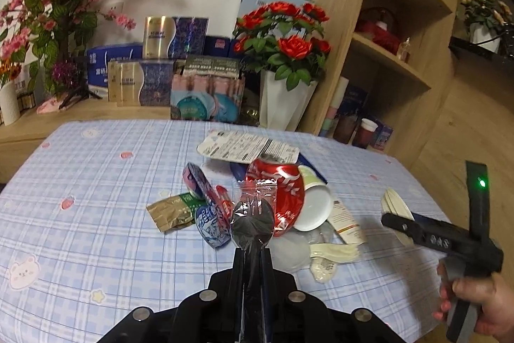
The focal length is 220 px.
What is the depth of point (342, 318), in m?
0.064
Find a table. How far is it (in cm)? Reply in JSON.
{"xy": [76, 210], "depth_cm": 25.6}
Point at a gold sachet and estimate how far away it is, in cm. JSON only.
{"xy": [169, 212], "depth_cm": 28.4}
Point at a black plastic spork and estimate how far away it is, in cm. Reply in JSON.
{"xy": [252, 223], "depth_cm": 12.6}
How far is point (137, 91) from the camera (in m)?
0.610
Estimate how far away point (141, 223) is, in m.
0.274
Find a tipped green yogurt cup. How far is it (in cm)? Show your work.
Pixel: (313, 205)
Edges: (311, 230), (316, 175)
Apparent size = √((316 − 311)² + (230 − 175)²) = 55 px
Real size ≈ 7.8 cm
Depth = focal length × real size ÷ apparent size = 220 × 7.8 ÷ 55 = 31.2 cm
